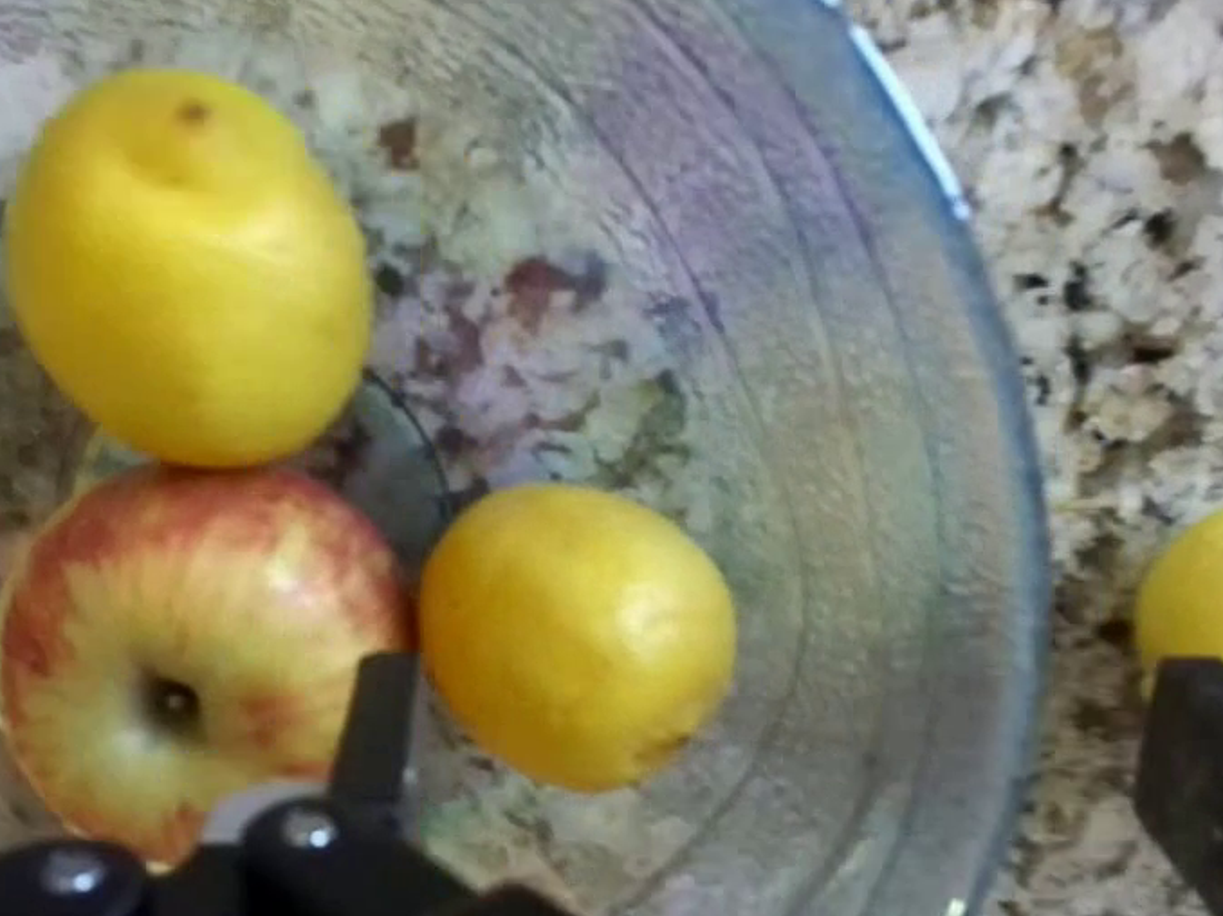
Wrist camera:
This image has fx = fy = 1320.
How wide do my fingers need to spread to hold the yellow lemon at pixel (186, 249)? [metres] Roughly is fine. Return JSON. Answer: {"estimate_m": 0.06}
